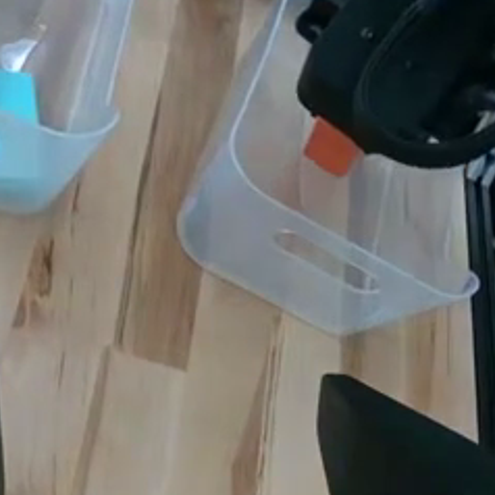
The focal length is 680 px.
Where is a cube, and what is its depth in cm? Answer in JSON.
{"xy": [327, 148], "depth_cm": 40.9}
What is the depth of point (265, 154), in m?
0.412
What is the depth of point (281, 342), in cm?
36.3
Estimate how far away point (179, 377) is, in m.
0.333
